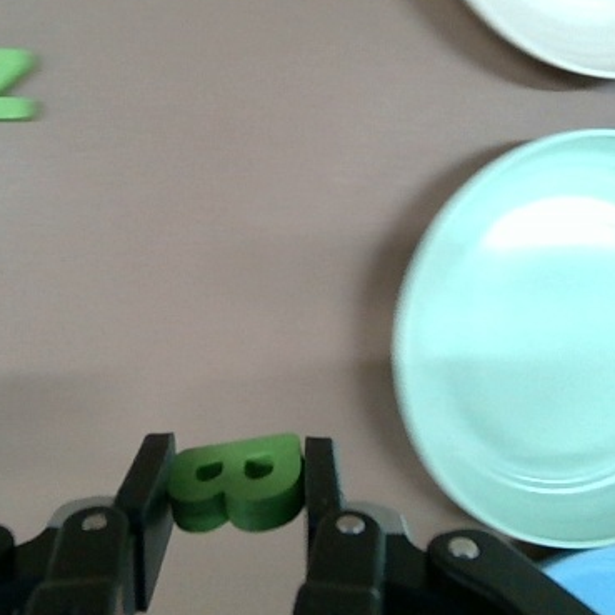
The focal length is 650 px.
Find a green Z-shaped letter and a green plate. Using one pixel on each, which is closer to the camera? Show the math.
Green Z-shaped letter: at (0, 65), depth ≈ 27.3 cm
Green plate: at (590, 345), depth ≈ 32.1 cm
Comparison: 27.3 < 32.1
Answer: green Z-shaped letter
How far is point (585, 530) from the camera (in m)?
0.31
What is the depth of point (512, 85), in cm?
31.2
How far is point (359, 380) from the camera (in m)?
0.31
